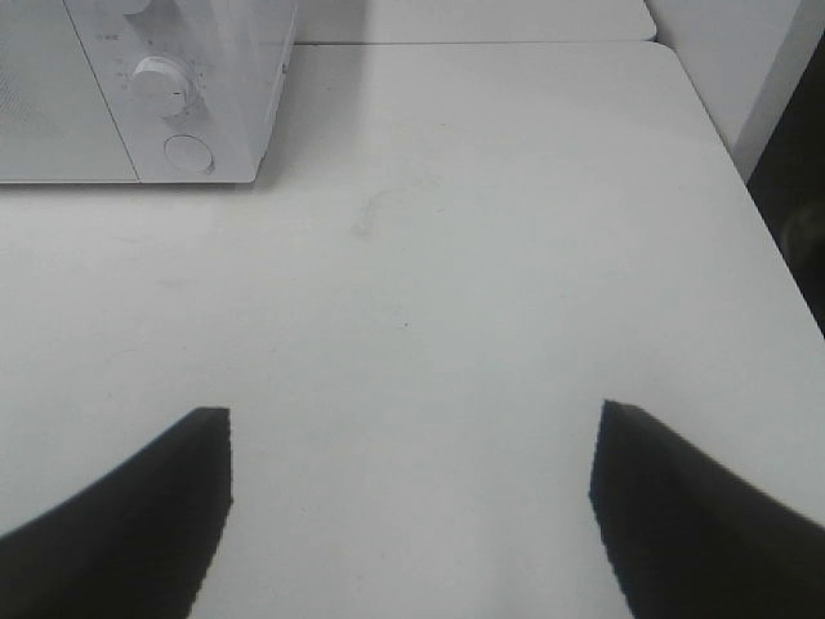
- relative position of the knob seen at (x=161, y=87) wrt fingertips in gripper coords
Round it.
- The move is 6 in to the left, 2 in up and 14 in forward.
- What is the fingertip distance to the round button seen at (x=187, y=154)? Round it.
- Something like 17 in.
